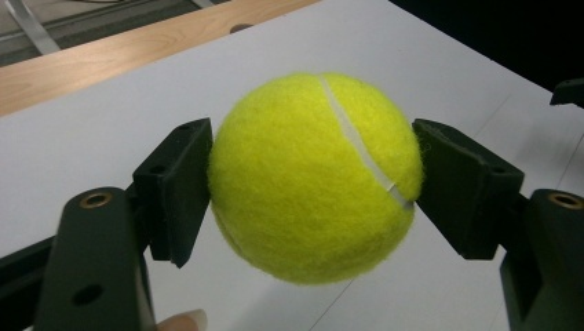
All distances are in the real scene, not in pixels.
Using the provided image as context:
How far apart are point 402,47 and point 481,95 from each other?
126 millimetres

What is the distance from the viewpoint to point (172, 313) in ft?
0.619

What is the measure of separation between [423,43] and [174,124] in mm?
382

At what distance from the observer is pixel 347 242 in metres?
0.082

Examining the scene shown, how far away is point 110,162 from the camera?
247 mm

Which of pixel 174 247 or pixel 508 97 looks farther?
pixel 508 97

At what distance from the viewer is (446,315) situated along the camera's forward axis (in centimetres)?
21.7

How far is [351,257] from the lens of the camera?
8.4 centimetres

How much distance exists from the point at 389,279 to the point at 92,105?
0.303 metres

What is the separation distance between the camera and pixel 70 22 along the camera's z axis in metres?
1.451

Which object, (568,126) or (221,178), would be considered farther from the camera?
(568,126)

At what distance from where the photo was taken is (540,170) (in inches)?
12.77

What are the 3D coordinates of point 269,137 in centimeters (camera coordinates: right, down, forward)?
(-0.6, -0.8, 8.3)

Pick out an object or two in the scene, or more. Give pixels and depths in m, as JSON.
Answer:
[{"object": "ball", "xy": [316, 177], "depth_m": 0.079}]

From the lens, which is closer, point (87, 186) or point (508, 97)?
point (87, 186)

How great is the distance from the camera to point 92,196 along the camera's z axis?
75 millimetres

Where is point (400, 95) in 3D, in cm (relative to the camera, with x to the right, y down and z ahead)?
(13.1, -8.5, 36.2)

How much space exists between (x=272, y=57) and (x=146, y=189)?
320mm
